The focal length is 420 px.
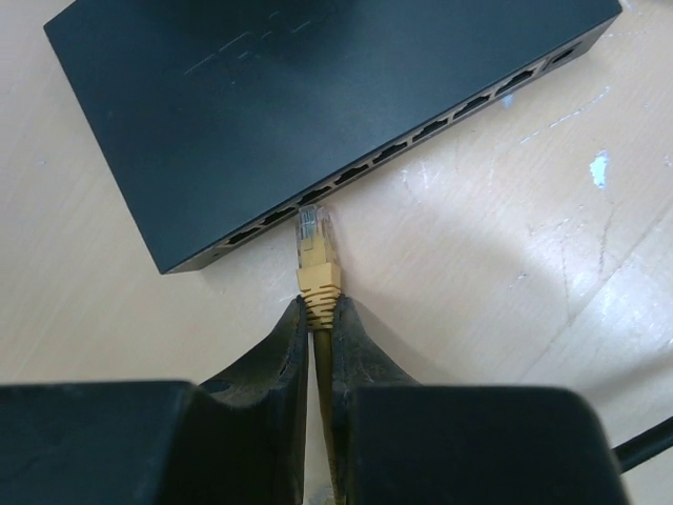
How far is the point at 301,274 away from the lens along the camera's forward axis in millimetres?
140

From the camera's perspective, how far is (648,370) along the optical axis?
0.134 metres

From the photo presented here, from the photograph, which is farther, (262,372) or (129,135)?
(129,135)

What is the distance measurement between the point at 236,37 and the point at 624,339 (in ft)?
0.523

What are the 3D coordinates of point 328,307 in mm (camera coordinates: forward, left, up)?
(134, 3, -17)

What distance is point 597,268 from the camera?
0.136 meters

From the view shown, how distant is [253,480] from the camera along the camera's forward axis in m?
0.053

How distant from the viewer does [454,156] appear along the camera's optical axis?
144 millimetres

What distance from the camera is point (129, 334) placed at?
16.8 cm

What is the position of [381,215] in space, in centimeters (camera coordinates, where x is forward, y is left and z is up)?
(14.9, -1.5, 1.4)

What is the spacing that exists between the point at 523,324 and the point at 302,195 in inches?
3.39

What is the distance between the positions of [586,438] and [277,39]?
0.132 m

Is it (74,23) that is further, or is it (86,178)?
(86,178)

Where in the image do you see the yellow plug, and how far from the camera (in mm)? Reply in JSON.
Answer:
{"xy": [315, 253], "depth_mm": 142}

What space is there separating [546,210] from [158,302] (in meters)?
0.148

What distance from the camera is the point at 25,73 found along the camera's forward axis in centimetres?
17.4

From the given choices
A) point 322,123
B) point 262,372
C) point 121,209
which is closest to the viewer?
point 262,372

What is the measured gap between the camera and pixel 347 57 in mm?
125

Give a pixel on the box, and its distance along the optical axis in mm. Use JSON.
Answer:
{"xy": [294, 95], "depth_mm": 128}
